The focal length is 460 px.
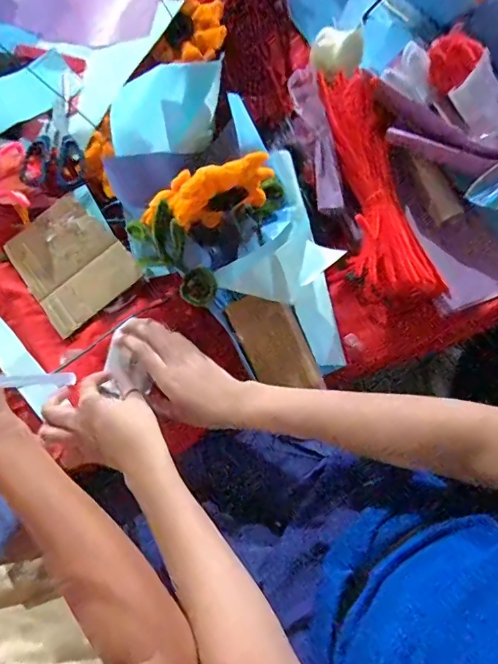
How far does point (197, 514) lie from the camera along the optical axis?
39.2 centimetres

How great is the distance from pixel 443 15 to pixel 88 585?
0.760m

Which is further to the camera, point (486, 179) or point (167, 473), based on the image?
point (486, 179)

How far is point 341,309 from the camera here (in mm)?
556

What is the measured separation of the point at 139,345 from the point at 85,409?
0.258 ft

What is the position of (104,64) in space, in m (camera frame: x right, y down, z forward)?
(-0.195, -0.360, 0.621)

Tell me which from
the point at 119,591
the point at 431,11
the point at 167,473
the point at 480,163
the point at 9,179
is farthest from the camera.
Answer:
the point at 431,11

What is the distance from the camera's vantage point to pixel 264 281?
46.8cm

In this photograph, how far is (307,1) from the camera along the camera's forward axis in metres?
0.671

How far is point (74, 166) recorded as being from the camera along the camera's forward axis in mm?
591

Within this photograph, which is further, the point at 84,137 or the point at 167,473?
the point at 84,137

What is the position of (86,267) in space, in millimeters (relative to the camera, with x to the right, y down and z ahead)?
(-201, -80, 571)

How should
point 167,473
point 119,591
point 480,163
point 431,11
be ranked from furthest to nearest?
point 431,11
point 480,163
point 167,473
point 119,591

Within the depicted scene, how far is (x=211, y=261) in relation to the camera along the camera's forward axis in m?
0.533

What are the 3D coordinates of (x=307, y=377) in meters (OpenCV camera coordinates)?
(0.062, 0.048, 0.486)

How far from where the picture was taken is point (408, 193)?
0.570m

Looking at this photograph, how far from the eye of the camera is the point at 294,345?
0.485 m

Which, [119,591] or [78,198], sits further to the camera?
[78,198]

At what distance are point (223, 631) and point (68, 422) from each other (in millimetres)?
227

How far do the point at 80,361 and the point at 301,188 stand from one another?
0.338m

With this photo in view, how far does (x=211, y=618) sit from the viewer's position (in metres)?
0.335

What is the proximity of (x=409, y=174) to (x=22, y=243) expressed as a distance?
1.589 feet

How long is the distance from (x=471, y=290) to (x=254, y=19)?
0.453m
